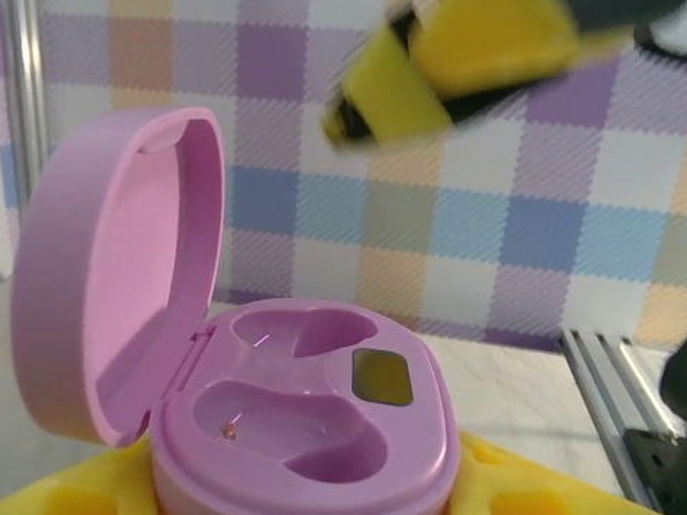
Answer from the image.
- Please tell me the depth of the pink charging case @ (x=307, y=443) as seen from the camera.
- Depth: 0.069 metres.
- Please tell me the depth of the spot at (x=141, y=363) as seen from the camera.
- Depth: 0.087 metres.
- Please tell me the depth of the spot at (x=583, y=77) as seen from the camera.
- Depth: 0.647 metres.
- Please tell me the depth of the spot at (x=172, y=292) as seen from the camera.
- Depth: 0.099 metres.
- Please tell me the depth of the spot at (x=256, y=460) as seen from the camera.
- Depth: 0.060 metres.
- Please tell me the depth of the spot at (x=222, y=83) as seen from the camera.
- Depth: 0.711 metres.
